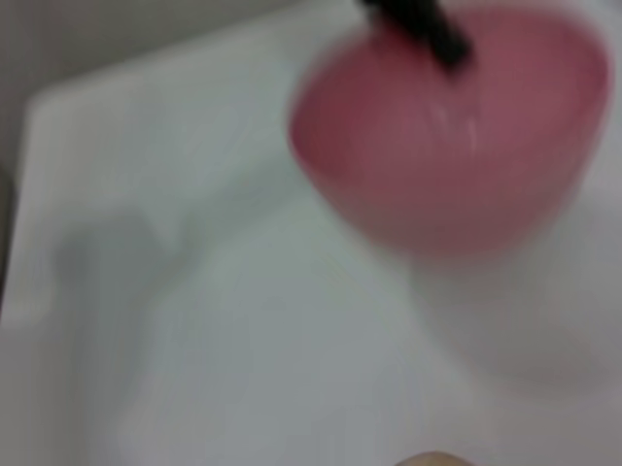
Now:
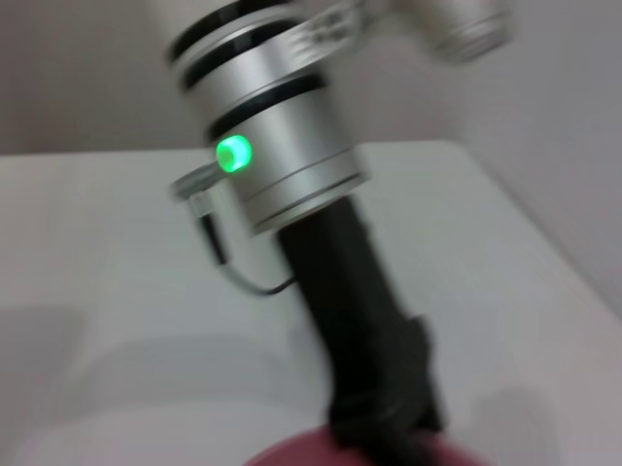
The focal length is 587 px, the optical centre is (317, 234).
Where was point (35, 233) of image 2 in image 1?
[108, 195]
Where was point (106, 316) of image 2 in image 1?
[187, 248]
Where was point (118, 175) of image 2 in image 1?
[168, 129]
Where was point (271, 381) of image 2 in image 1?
[349, 269]
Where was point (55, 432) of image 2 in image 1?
[167, 348]
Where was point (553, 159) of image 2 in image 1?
out of view
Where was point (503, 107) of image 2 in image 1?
out of view
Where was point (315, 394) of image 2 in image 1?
[392, 271]
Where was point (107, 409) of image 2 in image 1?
[207, 321]
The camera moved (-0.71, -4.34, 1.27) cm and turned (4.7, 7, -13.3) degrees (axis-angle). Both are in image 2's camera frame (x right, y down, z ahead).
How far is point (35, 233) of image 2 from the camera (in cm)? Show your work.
Match in image 1: (108, 195)
Lens distortion: small
Without the rotation = (108, 195) rotated by (-4.7, -7, 13.3) degrees = (35, 184)
Parallax in y = 184 − 233 = -49 px
Pixels from centre = 184 − 234 = -50 px
Depth = (focal length × move down − pixels from centre × move ahead) / parallax = (587 × (-4.34) − (-50) × 1.27) / (-49) = (-2547.58 − (-63.5)) / (-49) = -2484.08 / (-49) = 50.7 cm
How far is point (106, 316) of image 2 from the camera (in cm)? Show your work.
Match in image 1: (187, 248)
Lens distortion: small
Without the rotation = (187, 248) rotated by (-4.7, -7, 13.3) degrees = (104, 257)
Parallax in y = 257 − 316 = -59 px
Pixels from centre = 257 − 234 = 23 px
Depth = (focal length × move down − pixels from centre × move ahead) / parallax = (587 × (-4.34) − 23 × 1.27) / (-59) = (-2547.58 − 29.21) / (-59) = -2576.79 / (-59) = 43.7 cm
